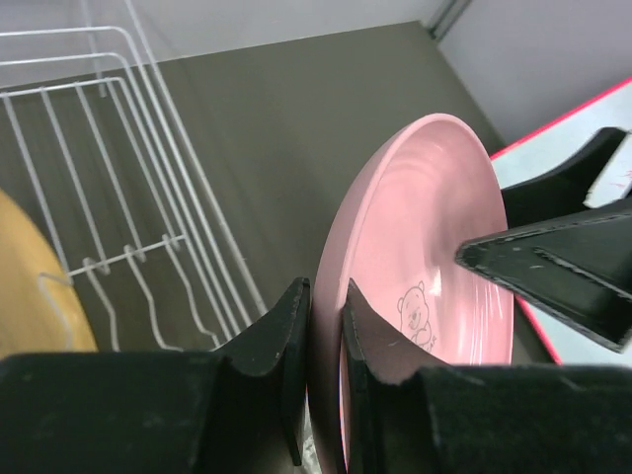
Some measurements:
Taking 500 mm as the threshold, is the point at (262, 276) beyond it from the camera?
no
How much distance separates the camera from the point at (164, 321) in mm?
It's about 354 mm away.
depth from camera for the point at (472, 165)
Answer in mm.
214 mm, roughly.
